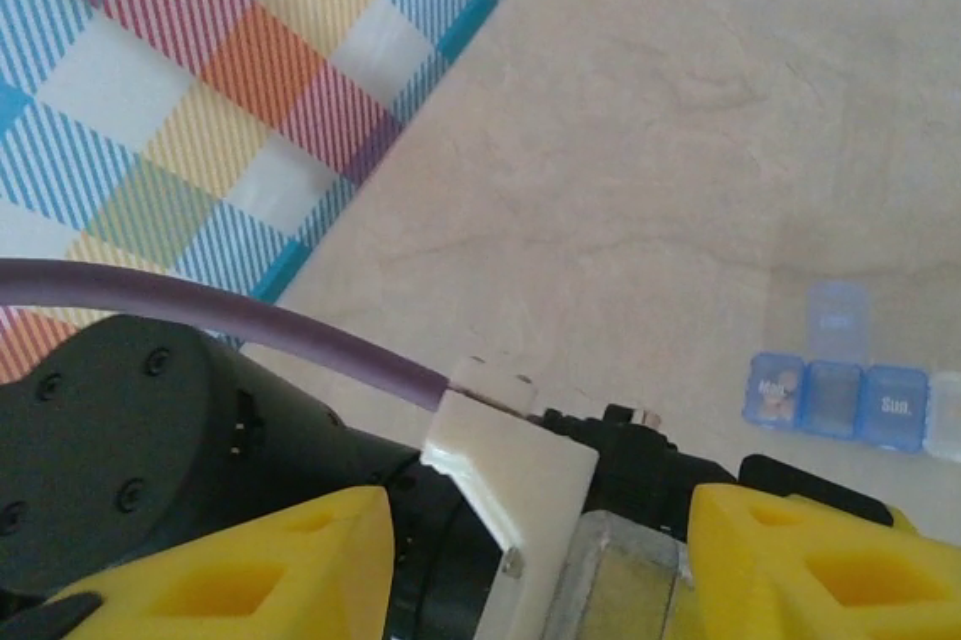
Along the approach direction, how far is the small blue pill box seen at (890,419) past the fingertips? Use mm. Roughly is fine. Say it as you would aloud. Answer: One hundred eighty-five millimetres.
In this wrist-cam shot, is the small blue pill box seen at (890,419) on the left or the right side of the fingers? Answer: Right.
